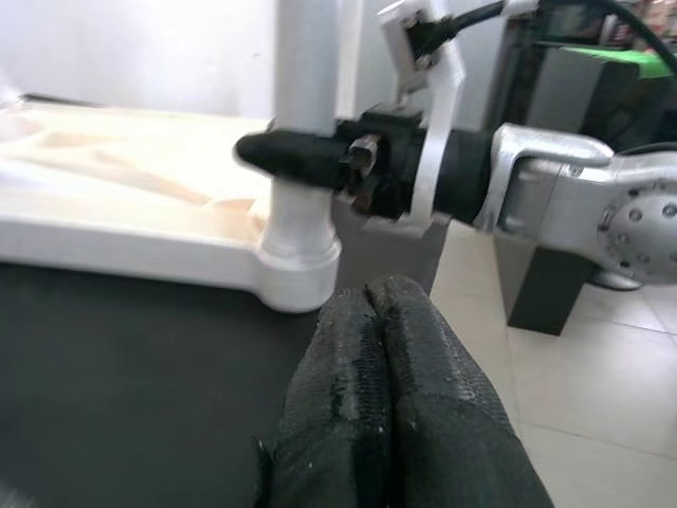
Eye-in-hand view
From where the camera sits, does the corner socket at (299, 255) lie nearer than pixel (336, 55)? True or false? false
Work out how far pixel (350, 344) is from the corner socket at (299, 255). About 22.8 centimeters apart.
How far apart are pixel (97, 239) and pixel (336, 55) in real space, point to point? That's roughly 21.9 centimeters.
